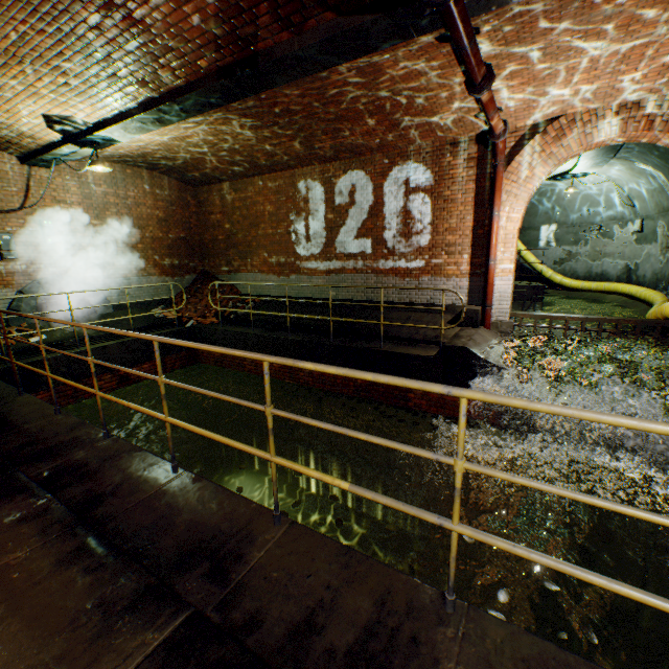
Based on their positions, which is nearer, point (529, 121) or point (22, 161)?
point (529, 121)

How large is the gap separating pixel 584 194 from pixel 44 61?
16.5m

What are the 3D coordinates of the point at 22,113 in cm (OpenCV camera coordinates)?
(-567, -402, 608)

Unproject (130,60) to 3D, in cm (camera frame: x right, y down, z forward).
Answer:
(-275, -369, 450)

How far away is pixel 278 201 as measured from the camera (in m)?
10.4

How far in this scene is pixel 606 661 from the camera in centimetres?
551

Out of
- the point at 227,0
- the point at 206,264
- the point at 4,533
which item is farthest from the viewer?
the point at 206,264

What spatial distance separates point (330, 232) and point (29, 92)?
256 inches

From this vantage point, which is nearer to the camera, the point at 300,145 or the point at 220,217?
the point at 300,145

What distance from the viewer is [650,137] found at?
6.20 metres

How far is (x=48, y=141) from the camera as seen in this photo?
7.09 m

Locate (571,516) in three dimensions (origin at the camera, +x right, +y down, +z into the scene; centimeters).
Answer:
(429, 330, 605)

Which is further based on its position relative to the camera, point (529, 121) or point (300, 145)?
point (300, 145)

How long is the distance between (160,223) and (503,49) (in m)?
10.5

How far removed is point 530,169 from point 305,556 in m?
8.06

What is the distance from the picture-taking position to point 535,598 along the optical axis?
20.7 feet

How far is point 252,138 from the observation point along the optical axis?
8117 millimetres

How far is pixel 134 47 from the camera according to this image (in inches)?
168

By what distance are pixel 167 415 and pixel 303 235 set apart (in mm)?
8104

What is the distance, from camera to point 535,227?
50.3ft

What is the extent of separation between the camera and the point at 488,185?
7414 millimetres

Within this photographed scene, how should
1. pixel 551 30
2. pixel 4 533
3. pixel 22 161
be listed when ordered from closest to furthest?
pixel 4 533 < pixel 551 30 < pixel 22 161

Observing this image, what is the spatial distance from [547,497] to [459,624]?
18.6 ft
